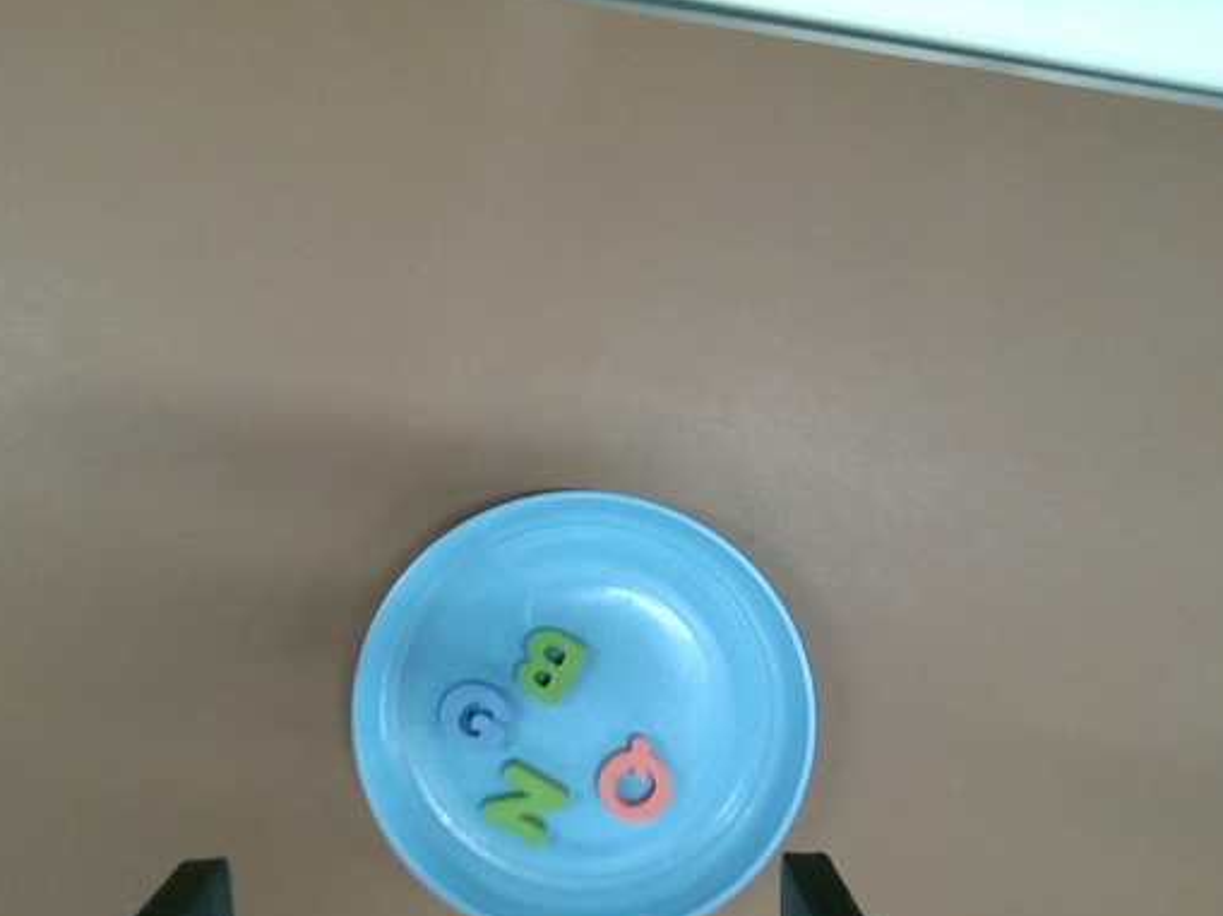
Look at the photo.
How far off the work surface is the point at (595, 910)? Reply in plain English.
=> It's 0.016 metres up.
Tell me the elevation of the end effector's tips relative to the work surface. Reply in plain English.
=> The tips are 0.255 metres up.
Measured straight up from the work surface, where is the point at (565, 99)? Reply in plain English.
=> It's 0.000 metres up.
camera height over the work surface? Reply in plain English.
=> It's 0.414 metres up.
